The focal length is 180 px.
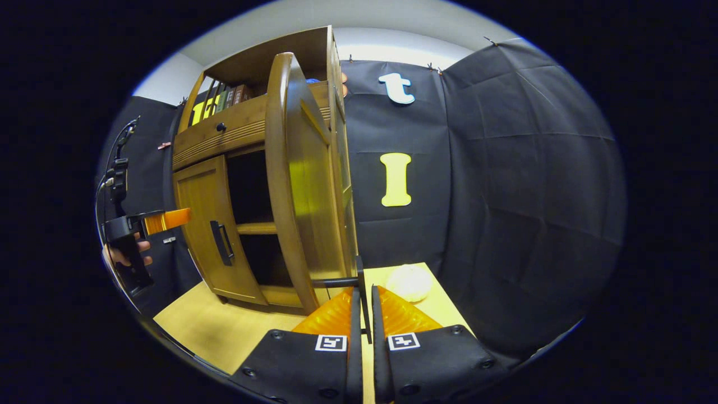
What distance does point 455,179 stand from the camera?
1.020 metres

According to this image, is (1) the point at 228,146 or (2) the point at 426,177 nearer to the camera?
(1) the point at 228,146

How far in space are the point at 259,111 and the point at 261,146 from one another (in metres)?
0.108

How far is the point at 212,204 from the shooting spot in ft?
1.205

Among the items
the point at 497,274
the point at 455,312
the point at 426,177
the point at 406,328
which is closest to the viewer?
the point at 406,328

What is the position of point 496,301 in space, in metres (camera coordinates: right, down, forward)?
(0.720, 0.573, 0.622)

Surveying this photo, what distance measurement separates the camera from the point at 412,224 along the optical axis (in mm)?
1077

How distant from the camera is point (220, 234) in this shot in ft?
1.150

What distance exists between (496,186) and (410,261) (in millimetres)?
757

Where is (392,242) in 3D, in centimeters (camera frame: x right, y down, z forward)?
(20.2, 25.2, 108.3)

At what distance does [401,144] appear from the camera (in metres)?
0.970

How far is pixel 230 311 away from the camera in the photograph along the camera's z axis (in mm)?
459

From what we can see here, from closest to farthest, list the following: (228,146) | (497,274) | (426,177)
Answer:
(228,146), (497,274), (426,177)

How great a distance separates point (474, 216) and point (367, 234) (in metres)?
0.642

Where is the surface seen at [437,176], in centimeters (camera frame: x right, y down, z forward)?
(48.1, -21.1, 104.4)

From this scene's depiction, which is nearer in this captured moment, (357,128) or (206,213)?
(206,213)

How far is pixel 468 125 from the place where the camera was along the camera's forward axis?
822 mm

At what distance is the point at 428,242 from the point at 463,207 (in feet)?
1.146

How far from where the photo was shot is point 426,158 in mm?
1011

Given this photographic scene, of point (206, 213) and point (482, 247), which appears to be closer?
point (206, 213)

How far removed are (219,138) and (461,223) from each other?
48.91 inches

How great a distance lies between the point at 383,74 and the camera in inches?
34.69

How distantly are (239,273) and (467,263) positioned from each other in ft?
3.780
